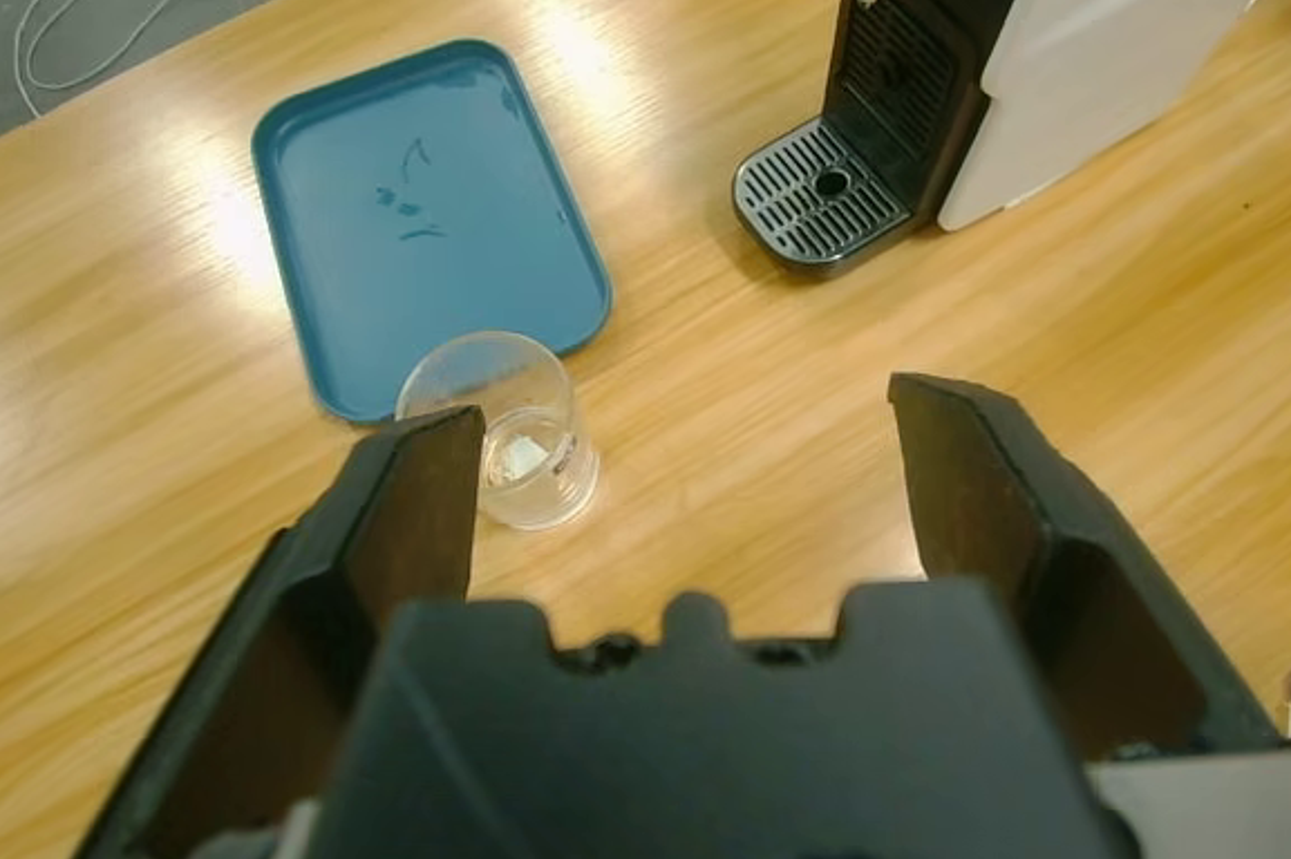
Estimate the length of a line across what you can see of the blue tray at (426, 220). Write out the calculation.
Physical size ~ 17.3 cm
Edge pixels: (282, 278), (562, 175)
Size in pixels = sqrt((562 - 282)**2 + (278 - 175)**2) = 298 px
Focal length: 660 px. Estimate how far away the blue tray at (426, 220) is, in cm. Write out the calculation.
Distance = focal length * physical size / size in pixels = 660 * 17.3 / 298 = 38.3 cm
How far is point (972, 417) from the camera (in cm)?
9.7
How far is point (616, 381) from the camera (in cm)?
36.1
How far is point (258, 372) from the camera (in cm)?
37.1
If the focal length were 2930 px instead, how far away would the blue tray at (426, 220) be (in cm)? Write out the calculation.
Distance = focal length * physical size / size in pixels = 2930 * 17.3 / 298 = 170.1 cm
